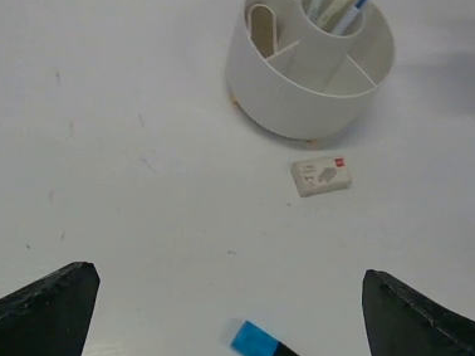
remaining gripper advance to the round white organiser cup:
0.264 m.
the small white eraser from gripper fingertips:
0.347 m.
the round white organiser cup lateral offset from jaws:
Right: 0.051 m.
